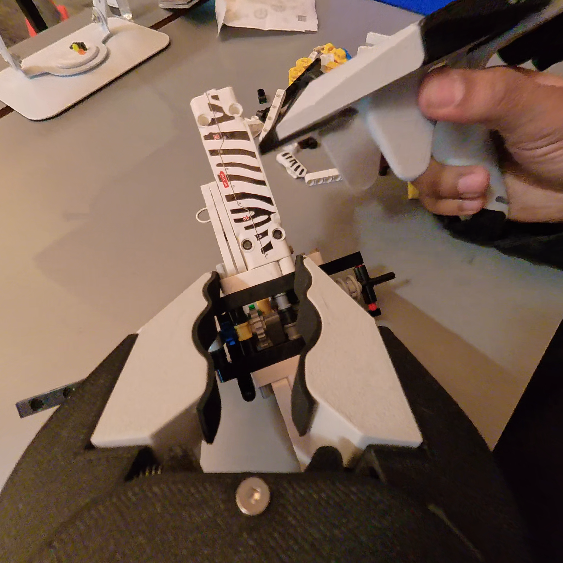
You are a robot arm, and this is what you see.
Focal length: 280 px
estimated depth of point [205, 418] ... 7cm.
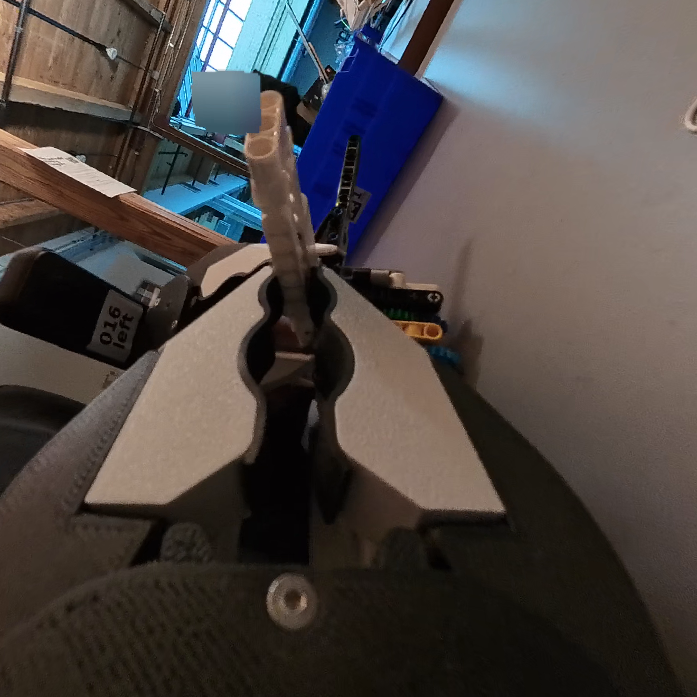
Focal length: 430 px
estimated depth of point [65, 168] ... 167cm.
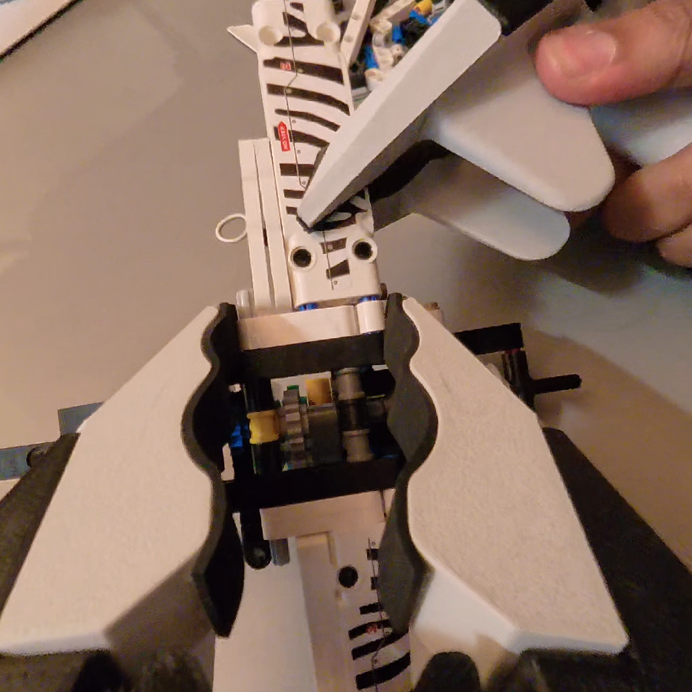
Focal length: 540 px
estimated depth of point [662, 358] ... 19cm.
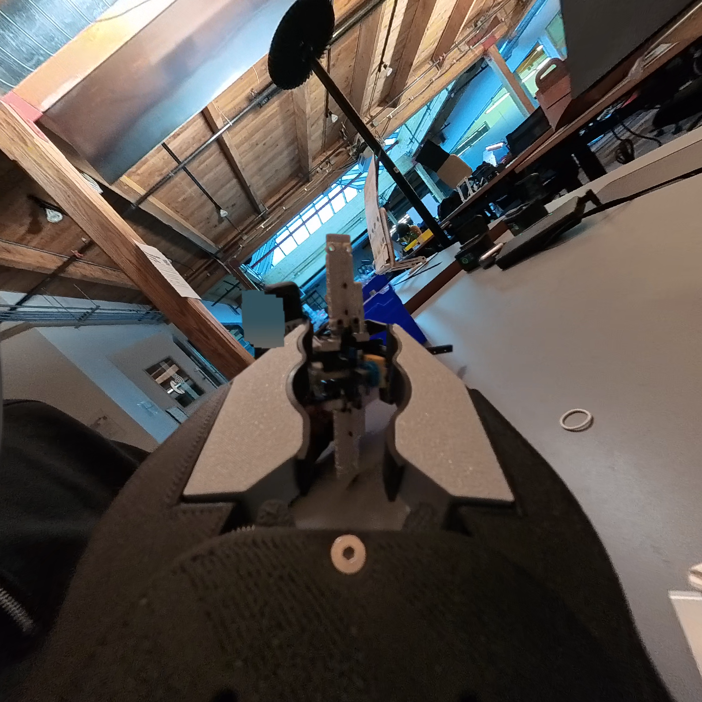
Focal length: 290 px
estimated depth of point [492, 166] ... 224cm.
